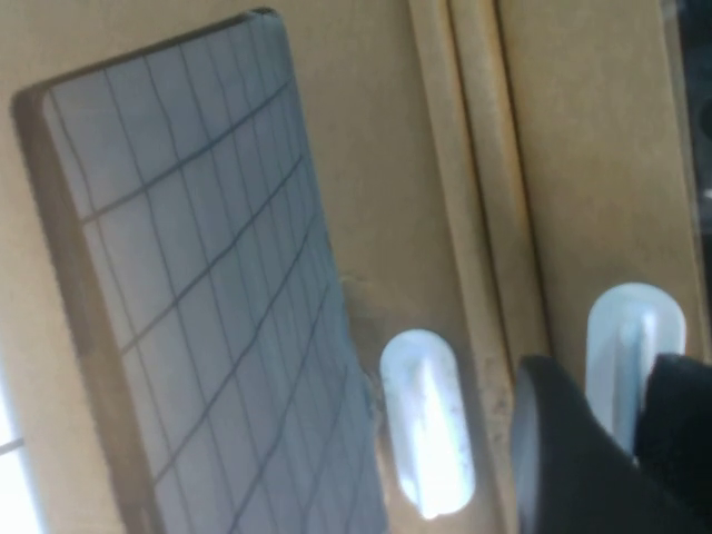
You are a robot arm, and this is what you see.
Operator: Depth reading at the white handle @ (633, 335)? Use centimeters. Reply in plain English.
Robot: About 11.6 cm.
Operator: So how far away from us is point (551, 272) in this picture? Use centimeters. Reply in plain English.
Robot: Looks like 12.8 cm.
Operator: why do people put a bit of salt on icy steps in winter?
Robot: Salt lowers the freezing point of water, so the ice melts and the steps get less slippery.
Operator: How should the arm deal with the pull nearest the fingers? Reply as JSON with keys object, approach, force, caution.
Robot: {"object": "white rounded pull on the right-hand panel", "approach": "line the fingers up with the pull, make contact, then move slowly in whichever direction the panel gives", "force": "light, increase gradually", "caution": "stop if it resists, and don't scrape the panel"}
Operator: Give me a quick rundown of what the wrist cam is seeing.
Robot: A close, tilted view of tan, wood-coloured panels that look like cabinet or sliding doors, with a vertical seam between them. One panel has a greyish inset crossed by dark grid lines, and there are pale rounded pulls on either side of the seam. Blurry dark gripper fingers show at the bottom right.
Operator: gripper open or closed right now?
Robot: Looks partly open
